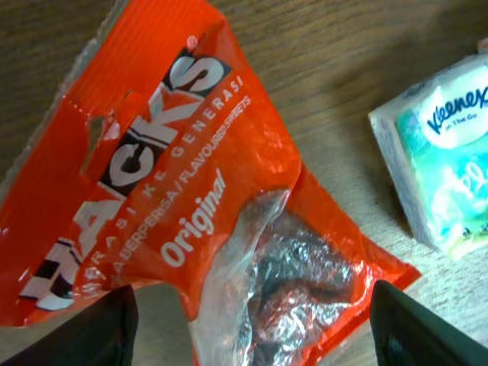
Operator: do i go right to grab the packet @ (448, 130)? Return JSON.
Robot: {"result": true}
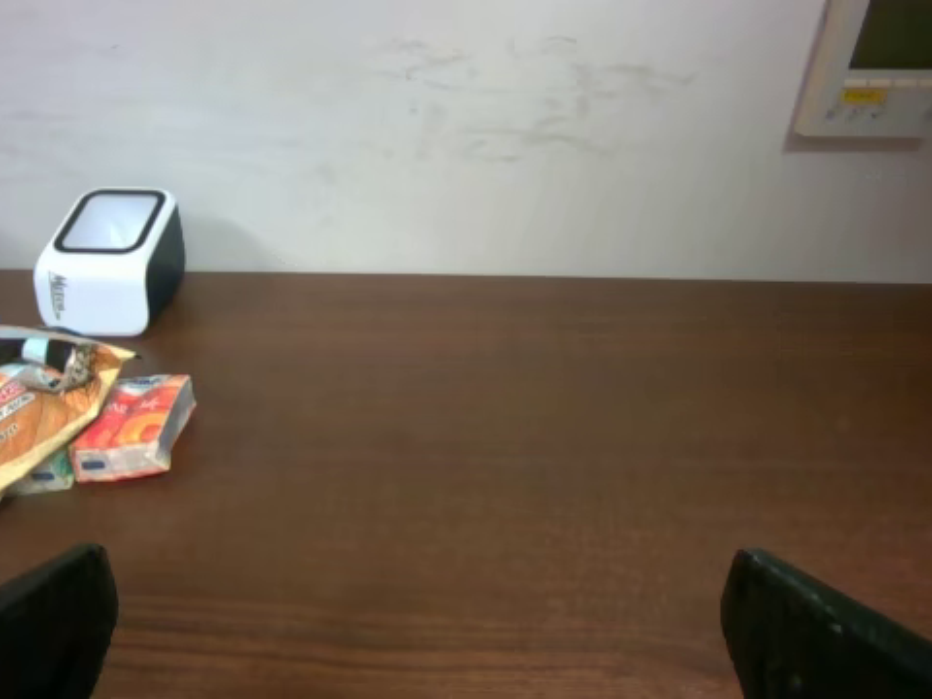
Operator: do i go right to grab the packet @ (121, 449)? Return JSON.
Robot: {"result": false}
